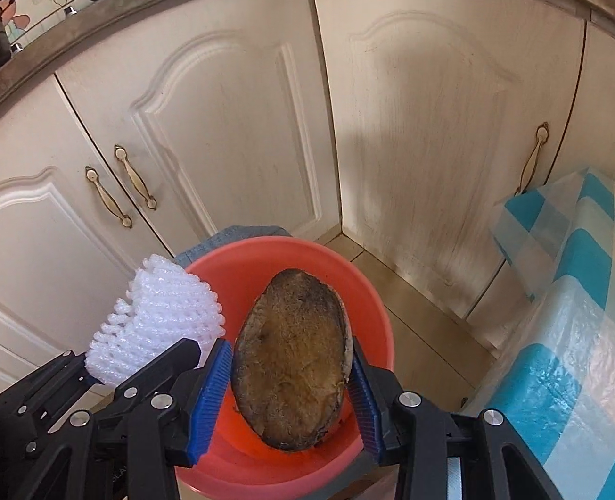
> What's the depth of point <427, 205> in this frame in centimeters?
50.1 centimetres
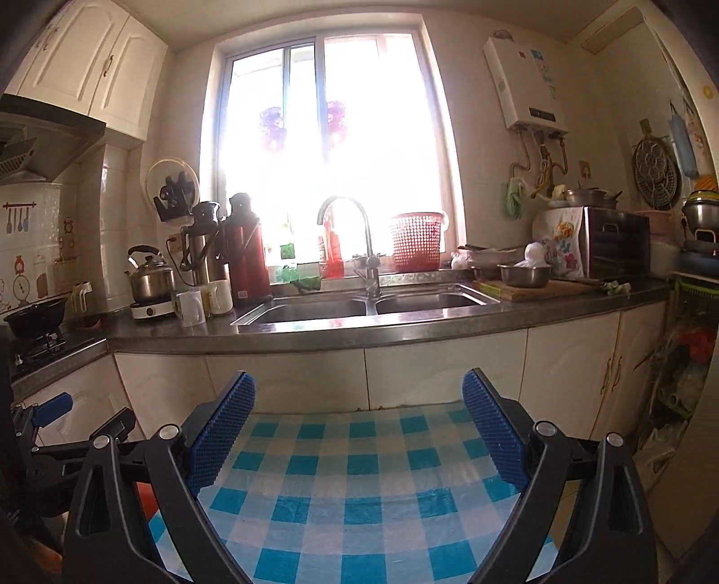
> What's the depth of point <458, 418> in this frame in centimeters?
54.2 centimetres
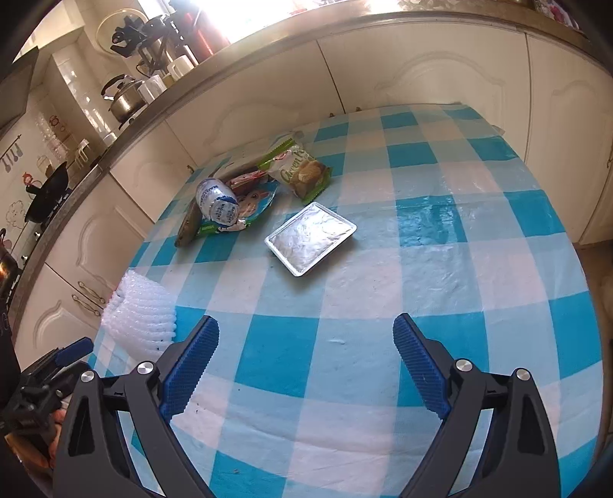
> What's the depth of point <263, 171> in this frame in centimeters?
25.7 centimetres
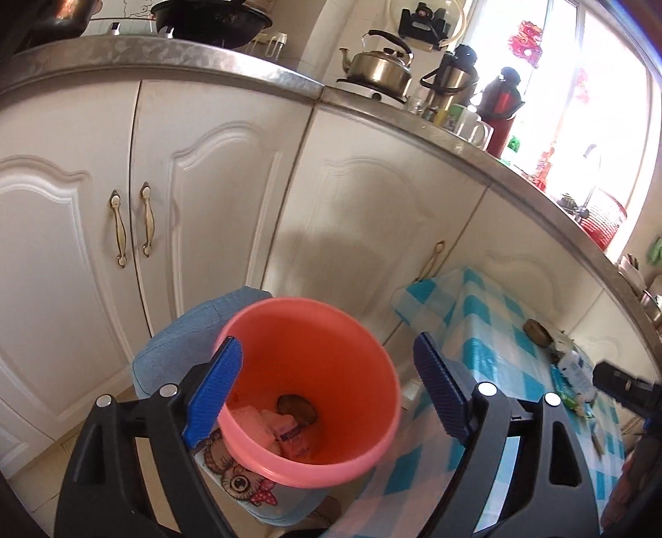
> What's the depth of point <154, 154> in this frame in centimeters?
27.2 centimetres
